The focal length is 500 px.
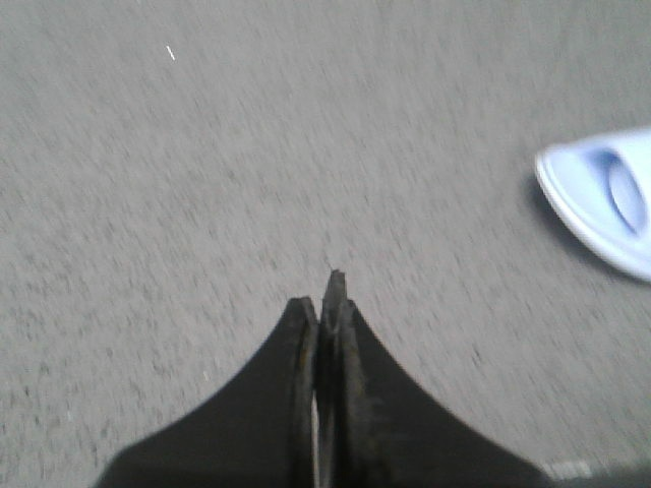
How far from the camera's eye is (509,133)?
15.60 inches

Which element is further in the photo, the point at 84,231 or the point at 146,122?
the point at 146,122

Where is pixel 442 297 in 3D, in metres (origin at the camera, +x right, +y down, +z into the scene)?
(0.070, 0.046, 0.300)

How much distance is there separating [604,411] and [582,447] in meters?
0.03

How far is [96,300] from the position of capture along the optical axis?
0.963ft

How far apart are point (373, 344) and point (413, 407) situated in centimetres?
2.4

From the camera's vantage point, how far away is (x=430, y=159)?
376 mm

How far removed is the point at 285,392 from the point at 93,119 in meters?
0.38

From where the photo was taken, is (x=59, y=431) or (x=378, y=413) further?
(x=59, y=431)

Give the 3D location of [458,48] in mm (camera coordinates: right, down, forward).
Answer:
(124, -163, 473)

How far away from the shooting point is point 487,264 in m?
0.32

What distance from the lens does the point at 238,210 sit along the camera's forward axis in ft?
1.12

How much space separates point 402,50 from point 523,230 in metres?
0.22

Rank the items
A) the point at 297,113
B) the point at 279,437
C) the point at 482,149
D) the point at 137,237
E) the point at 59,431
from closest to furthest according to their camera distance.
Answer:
the point at 279,437
the point at 59,431
the point at 137,237
the point at 482,149
the point at 297,113

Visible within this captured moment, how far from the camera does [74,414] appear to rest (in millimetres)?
253

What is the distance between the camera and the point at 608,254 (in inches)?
11.99

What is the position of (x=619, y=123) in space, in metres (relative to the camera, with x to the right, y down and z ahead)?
(0.238, -0.079, 0.408)

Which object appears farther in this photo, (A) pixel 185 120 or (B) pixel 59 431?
(A) pixel 185 120

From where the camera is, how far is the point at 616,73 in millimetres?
450

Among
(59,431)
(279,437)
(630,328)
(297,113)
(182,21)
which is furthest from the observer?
(182,21)

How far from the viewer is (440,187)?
1.173 feet

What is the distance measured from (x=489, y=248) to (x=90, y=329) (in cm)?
24.6

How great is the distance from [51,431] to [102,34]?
36.8 centimetres
